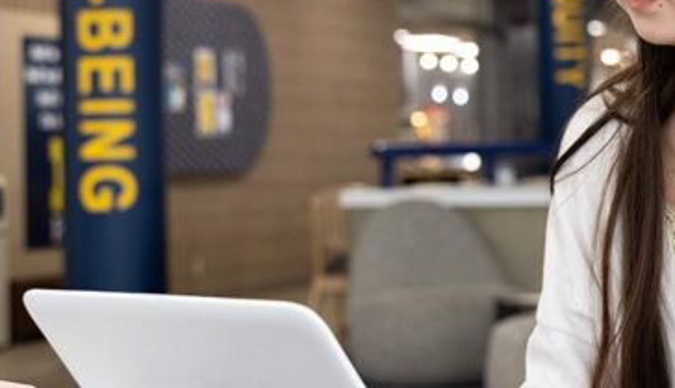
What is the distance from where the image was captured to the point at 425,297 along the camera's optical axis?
7484 mm

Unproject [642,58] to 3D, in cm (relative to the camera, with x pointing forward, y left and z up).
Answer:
(181, -32, 14)

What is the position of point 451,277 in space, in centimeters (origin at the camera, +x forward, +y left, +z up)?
(796, -52, -38)

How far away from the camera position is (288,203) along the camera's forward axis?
14.4 metres

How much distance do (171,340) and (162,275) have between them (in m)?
7.50

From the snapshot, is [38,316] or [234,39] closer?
[38,316]

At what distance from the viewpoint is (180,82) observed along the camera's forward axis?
1252 centimetres

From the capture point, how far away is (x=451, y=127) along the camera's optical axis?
836 inches

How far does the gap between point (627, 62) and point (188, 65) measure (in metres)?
10.8

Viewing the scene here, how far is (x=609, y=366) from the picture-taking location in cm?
182

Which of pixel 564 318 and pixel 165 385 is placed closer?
pixel 165 385

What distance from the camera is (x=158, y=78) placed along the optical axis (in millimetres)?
8757

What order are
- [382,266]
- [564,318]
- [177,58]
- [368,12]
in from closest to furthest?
[564,318] < [382,266] < [177,58] < [368,12]

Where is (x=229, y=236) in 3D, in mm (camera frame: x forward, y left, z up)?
(13260, 821, -323)

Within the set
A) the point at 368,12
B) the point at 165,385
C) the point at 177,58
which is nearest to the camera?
the point at 165,385

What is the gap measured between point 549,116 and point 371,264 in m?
7.99

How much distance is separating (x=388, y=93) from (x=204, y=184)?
158 inches

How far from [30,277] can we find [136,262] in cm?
170

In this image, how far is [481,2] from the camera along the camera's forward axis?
20767mm

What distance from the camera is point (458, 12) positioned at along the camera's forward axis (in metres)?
20.5

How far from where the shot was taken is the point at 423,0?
790 inches

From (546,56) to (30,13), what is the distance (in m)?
6.15

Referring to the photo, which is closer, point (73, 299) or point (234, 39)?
point (73, 299)
